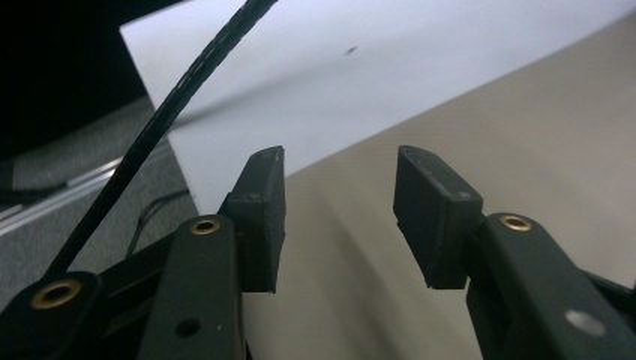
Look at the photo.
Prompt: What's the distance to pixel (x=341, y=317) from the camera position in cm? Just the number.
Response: 13.0

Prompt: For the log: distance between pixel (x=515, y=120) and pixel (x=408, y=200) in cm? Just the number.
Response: 12.0

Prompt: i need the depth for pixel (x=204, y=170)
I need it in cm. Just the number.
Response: 18.1

